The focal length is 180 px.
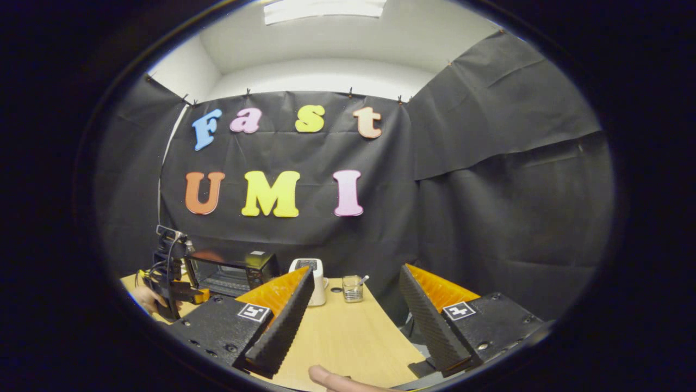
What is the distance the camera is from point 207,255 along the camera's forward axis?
0.499 meters

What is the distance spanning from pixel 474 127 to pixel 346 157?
743 millimetres

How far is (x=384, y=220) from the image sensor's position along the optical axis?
1030 mm

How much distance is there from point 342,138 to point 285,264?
3.054 feet

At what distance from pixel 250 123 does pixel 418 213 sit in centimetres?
129.9

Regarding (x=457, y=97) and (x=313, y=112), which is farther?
(x=313, y=112)

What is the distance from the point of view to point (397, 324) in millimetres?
996

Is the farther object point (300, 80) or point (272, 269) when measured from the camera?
point (300, 80)

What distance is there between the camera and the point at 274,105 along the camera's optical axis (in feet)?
3.200

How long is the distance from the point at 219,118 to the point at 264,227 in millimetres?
949

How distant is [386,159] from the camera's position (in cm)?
104.7

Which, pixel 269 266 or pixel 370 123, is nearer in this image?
pixel 269 266

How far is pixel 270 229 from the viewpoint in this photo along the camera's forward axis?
91.9 cm

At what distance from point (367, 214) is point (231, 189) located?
85.4 centimetres

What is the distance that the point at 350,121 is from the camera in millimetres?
1054

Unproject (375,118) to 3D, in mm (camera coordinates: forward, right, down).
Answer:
(1065, 176, -631)

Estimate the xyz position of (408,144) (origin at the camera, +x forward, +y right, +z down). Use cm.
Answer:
(107.2, 39.5, -42.1)

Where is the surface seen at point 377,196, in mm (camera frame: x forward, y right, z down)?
(1040, 165, -21)

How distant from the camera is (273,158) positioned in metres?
0.962

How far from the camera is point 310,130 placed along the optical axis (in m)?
1.009

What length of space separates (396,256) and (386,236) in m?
0.167
